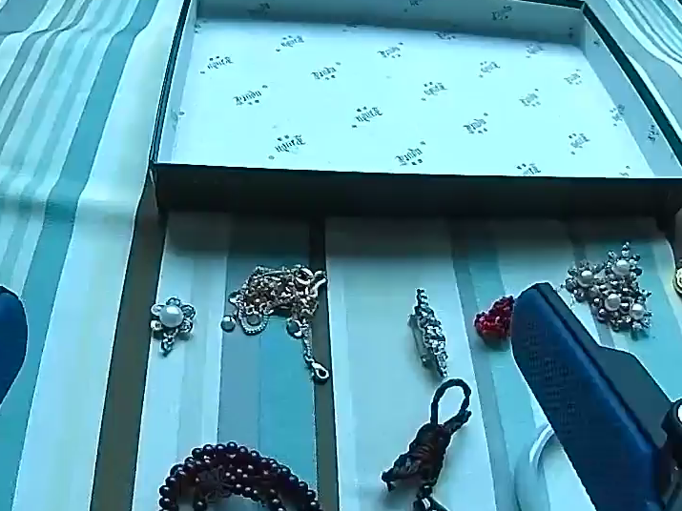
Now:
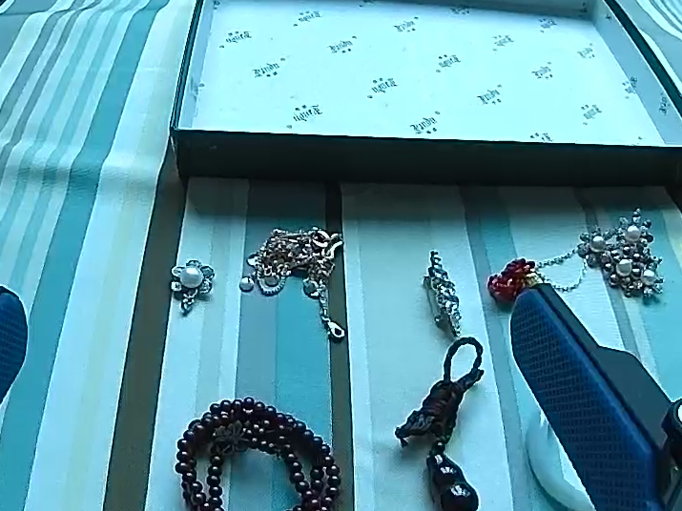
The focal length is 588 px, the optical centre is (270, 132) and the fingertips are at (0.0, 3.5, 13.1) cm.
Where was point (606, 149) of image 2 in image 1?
[594, 181]
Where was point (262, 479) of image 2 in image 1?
out of view
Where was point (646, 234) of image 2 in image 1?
[634, 267]
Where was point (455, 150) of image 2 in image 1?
[441, 183]
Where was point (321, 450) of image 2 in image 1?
[307, 495]
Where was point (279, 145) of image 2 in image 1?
[261, 179]
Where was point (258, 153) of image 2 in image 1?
[240, 187]
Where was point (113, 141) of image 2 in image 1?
[90, 171]
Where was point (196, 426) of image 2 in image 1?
[178, 471]
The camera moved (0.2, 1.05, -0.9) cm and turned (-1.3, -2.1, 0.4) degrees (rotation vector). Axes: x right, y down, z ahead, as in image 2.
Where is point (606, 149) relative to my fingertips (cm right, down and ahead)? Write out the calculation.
In image 1: (594, 181)
Lens distortion: too large to triangulate
Depth: about 29.6 cm
Right of the camera: about 19.1 cm
Down from the camera: about 1.0 cm
From the fingertips = (right, down, depth) - fingertips = (19.1, 1.0, 29.6) - (0.0, 3.5, 13.1) = (19.1, -2.5, 16.5) cm
Between the fingers? no
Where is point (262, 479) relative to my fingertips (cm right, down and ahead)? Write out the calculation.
In image 1: out of view, so can't triangulate
Depth: about 20.8 cm
Right of the camera: about -0.3 cm
Down from the camera: about 14.1 cm
From the fingertips = (right, down, depth) - fingertips = (-0.3, 14.1, 20.8) - (0.0, 3.5, 13.1) = (-0.3, 10.6, 7.7) cm
Between the fingers? no
